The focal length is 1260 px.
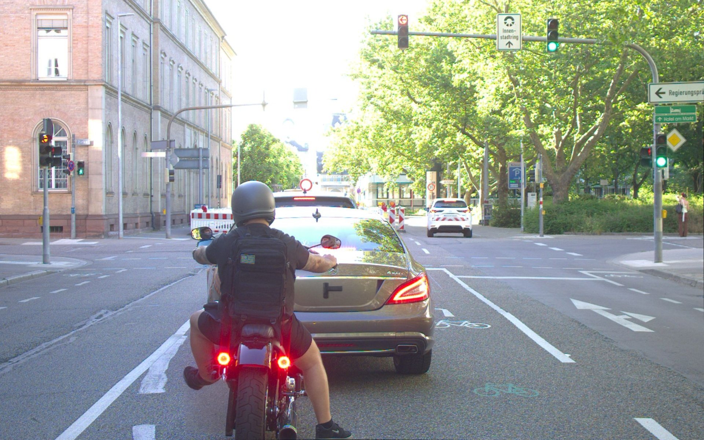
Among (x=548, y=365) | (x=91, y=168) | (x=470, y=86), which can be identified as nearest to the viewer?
(x=548, y=365)

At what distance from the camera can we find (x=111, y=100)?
158 feet

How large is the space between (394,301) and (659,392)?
234 cm

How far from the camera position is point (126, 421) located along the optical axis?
868cm

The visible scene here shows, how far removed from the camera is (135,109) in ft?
175

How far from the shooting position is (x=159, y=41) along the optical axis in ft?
194

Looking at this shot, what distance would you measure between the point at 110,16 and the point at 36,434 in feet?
136

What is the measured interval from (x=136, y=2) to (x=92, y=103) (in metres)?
7.11

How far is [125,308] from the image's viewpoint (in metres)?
18.1

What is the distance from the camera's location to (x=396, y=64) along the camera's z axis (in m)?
74.0

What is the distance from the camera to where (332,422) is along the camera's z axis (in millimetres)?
7605

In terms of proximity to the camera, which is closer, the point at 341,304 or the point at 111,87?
the point at 341,304

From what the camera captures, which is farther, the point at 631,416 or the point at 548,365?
the point at 548,365

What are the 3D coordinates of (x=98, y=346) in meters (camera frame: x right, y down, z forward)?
(-2.67, 1.38, 13.35)

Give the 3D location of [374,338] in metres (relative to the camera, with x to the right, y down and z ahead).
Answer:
(0.19, 0.94, 9.57)

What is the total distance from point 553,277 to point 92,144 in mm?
27434

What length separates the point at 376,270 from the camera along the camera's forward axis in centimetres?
971

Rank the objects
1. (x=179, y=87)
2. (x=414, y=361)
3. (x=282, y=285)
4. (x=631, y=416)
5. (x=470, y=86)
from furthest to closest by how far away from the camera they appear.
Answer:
(x=470, y=86)
(x=179, y=87)
(x=414, y=361)
(x=631, y=416)
(x=282, y=285)

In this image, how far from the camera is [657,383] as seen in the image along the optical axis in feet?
34.6

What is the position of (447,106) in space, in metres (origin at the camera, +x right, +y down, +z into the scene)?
(5.48, -6.06, 70.46)

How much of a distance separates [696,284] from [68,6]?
102ft

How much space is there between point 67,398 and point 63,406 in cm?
36

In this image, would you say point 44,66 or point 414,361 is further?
point 44,66
